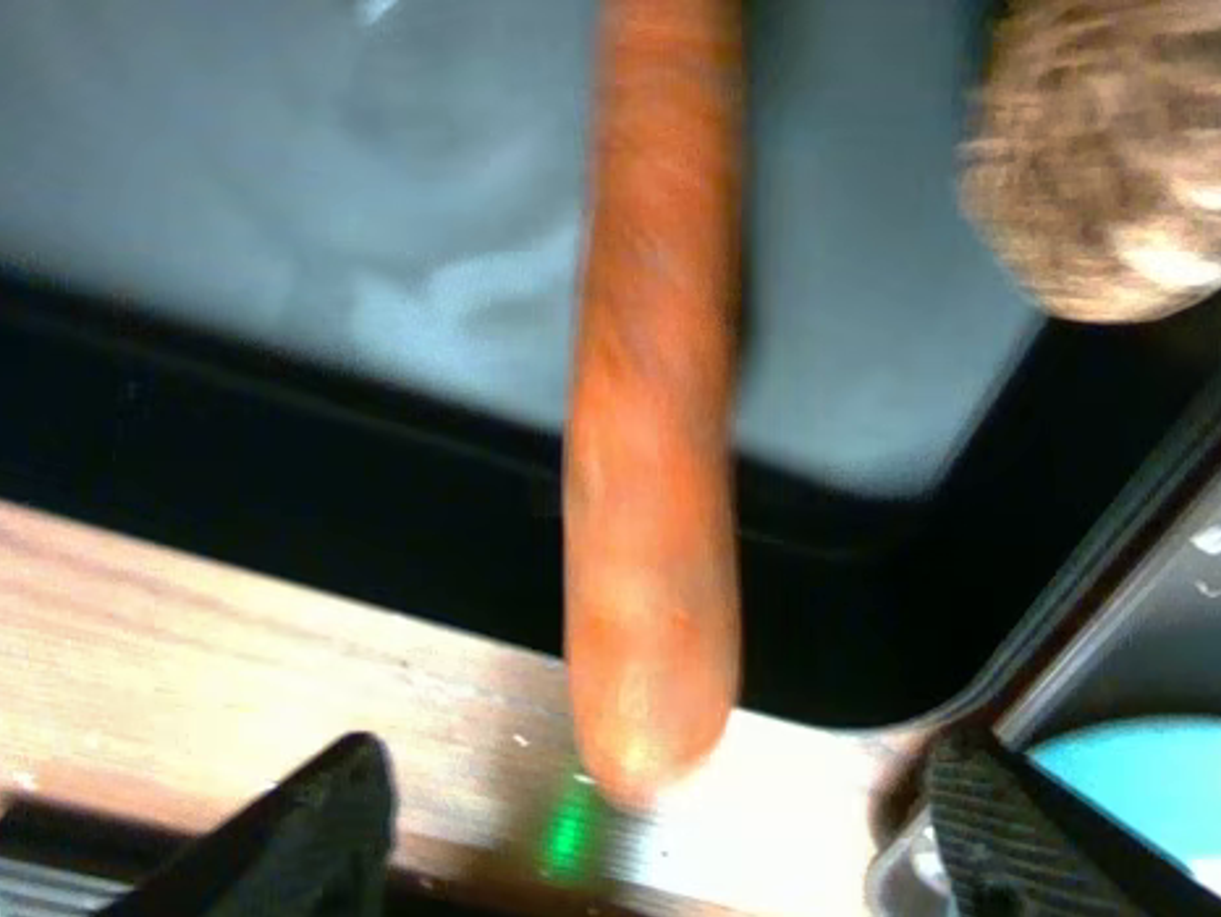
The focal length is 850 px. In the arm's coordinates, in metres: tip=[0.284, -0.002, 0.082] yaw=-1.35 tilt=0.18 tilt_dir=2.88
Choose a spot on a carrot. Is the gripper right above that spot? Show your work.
Carrot: pixel (648, 436)
Going straight down, the gripper lands at: (677, 576)
Gap right in the picture ≈ -0.005 m
Gap up in the picture ≈ 0.018 m
Picture right, in the arm's axes = (cos(yaw), sin(yaw)) = (cos(-1.35), sin(-1.35)) = (0.219, -0.976)
Picture up, in the arm's axes = (-sin(yaw), cos(yaw)) = (0.976, 0.219)
Move = gap right × picture right + gap up × picture up = -0.005 × (0.219, -0.976) + 0.018 × (0.976, 0.219) = (0.016, 0.009) m
Goal = tip + move = (0.284, -0.002) + (0.016, 0.009) = (0.300, 0.007) m
Length of the move = √(0.016² + 0.009²) = 0.018 m
Lined up (within 0.02 m)? 0.018 < 0.02, so yes
